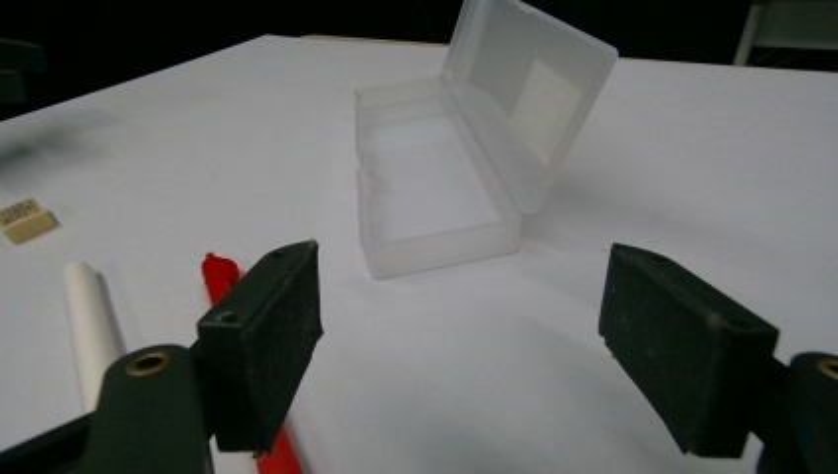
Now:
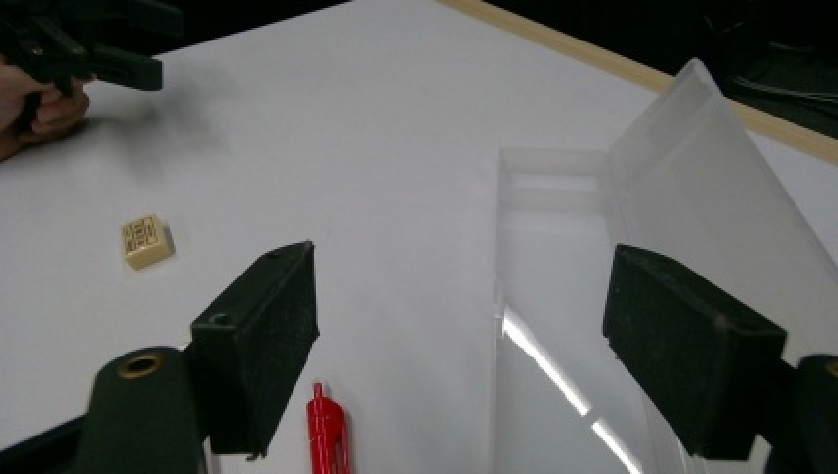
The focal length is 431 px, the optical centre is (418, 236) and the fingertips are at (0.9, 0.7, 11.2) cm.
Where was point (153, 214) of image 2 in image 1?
[30, 198]
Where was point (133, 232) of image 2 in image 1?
[9, 212]
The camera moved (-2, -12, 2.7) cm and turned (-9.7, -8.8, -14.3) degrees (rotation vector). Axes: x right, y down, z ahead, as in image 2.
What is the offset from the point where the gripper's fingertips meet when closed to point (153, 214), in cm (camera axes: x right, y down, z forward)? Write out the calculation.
Match in image 1: (30, 198)
Lens distortion: small
Corrected for the turn = (30, 198) rotated by (9.7, 8.8, 14.3) degrees = (149, 50)
Disparity in y = 50 - 214 = -164 px
Pixels from centre = 50 - 236 = -186 px
Depth = (focal length * move down - pixels from centre * move ahead) / disparity = (431 * (-12) - (-186) * 2.7) / (-164) = (-5172 - (-502.2)) / (-164) = -4669.8 / (-164) = 28.5 cm
Right of the camera: about -17.7 cm
Down from the camera: about -1.5 cm
Offset = (right, down, depth) - fingertips = (-17.7, -1.5, 28.5) - (0.9, 0.7, 11.2) = (-18.6, -2.2, 17.3) cm
Between the fingers? no
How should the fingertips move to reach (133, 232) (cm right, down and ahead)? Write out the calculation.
Match in image 1: (9, 212)
Lens distortion: small
Corrected for the turn = (9, 212) rotated by (9.7, 8.8, 14.3) degrees = (131, 60)
Disparity in y = 60 - 232 = -172 px
Pixels from centre = 60 - 236 = -176 px
Depth = (focal length * move down - pixels from centre * move ahead) / disparity = (431 * (-12) - (-176) * 2.7) / (-172) = (-5172 - (-475.2)) / (-172) = -4696.8 / (-172) = 27.3 cm
Right of the camera: about -18.2 cm
Down from the camera: about -0.3 cm
Offset = (right, down, depth) - fingertips = (-18.2, -0.3, 27.3) - (0.9, 0.7, 11.2) = (-19.1, -1.0, 16.1) cm
Between the fingers? no
